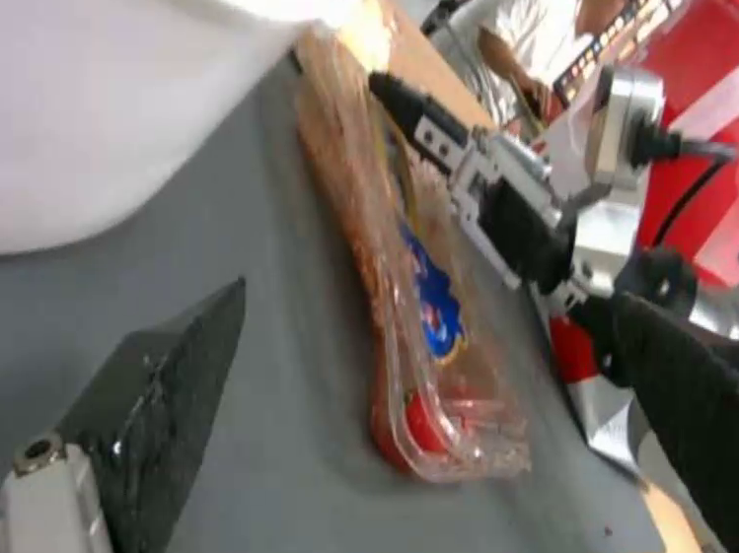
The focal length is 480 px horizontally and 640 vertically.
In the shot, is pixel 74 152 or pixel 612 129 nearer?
pixel 74 152

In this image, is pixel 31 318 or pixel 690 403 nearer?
pixel 690 403

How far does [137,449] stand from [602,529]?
0.372 m

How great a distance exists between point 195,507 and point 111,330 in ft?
0.159

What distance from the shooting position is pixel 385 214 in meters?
0.232

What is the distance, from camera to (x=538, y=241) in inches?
9.77

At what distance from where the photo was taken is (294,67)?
34.3 centimetres

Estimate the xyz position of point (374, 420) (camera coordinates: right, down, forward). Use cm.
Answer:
(0.3, 4.8, 21.3)

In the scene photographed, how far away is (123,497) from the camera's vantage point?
7.7 centimetres

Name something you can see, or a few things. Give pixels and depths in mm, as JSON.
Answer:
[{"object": "bowl", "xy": [95, 81], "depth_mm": 104}, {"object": "tray", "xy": [411, 327], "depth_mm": 206}]

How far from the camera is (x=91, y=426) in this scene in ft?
0.260

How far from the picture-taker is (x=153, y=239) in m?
0.180

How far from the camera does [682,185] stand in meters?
0.367

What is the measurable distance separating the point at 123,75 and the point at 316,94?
0.621ft

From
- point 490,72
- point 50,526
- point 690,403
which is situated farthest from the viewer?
point 490,72

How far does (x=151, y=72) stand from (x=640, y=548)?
1.520ft

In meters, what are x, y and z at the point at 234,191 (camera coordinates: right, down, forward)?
(-0.062, -0.029, 0.227)

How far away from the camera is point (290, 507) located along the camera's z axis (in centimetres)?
16.6
